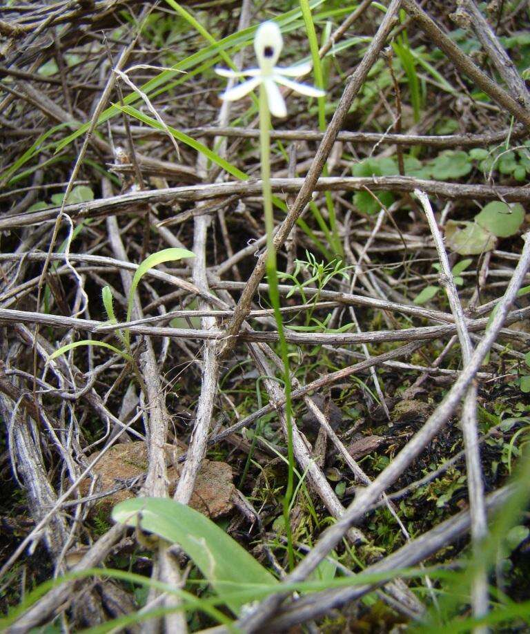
- the white flower at 269,72 depth from viewpoint: 16.3 centimeters.
- object length the white petal at 299,87: 1.3 centimeters.
- the flower stem at 277,298 length estimate: 11.8 centimeters.
- the white flower at 269,72 est. width: 2.4 centimeters.
- the broad green leaf at 197,543 distance from viewpoint: 16.7 centimeters.
- the white petal at 299,87 range from camera: 16.2 centimeters.
